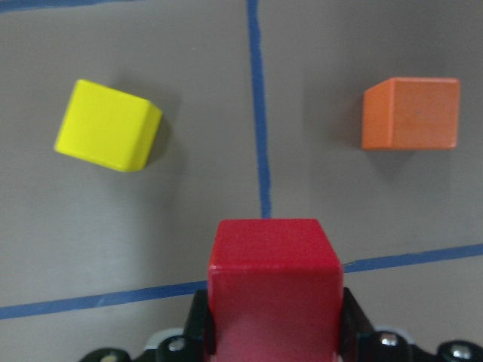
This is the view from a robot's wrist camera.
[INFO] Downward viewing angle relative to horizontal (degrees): 84
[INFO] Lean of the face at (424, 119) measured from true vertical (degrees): 87
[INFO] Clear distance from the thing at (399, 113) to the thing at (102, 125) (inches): 5.8
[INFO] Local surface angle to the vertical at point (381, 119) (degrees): 2
